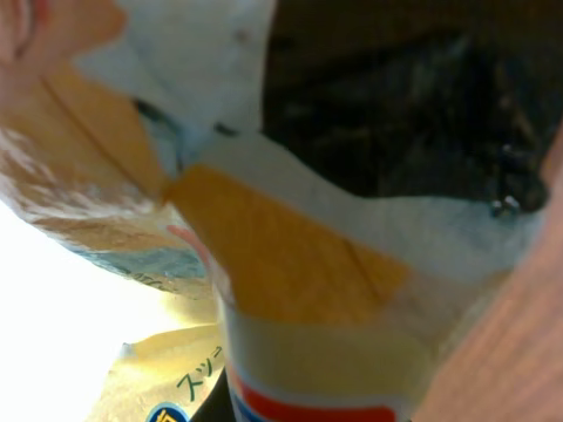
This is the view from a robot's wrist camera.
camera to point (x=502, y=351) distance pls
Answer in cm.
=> 26.1 centimeters
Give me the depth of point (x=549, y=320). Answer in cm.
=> 23.4 centimeters
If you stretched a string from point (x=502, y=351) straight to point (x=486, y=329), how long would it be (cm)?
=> 1.7 centimeters
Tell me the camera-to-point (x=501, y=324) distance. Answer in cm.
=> 25.6 centimeters
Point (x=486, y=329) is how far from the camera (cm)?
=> 26.5 centimeters
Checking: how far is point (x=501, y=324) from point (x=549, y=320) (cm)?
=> 2.9 centimeters
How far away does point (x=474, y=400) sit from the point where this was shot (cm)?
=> 28.8 centimeters
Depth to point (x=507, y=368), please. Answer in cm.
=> 26.3 centimeters
